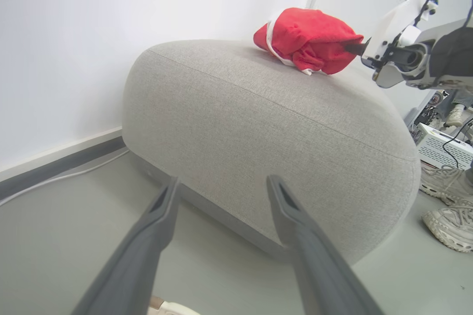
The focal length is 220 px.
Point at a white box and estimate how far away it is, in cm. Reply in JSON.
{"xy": [442, 150], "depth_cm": 105.4}
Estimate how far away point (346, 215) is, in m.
0.303
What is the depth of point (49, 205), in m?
0.450
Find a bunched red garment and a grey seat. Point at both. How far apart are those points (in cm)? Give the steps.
Bunched red garment: pixel (311, 38), depth ≈ 34.0 cm
Grey seat: pixel (263, 126), depth ≈ 32.3 cm
Difference across the image ≈ 16.7 cm
Depth difference = 34.0 − 32.3 = 1.7 cm
Distance = √(difference across the image² + depth difference²) = √(16.7² + 1.7²) = 16.8 cm
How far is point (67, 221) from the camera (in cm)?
43.7
